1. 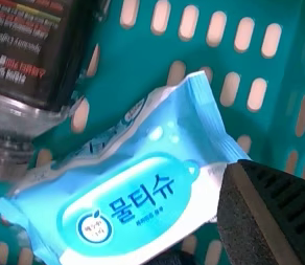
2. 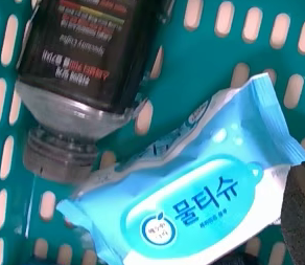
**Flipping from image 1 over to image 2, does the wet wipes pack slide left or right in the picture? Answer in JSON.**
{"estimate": "right"}

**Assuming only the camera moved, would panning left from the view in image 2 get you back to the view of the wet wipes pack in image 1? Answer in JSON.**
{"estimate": "no"}

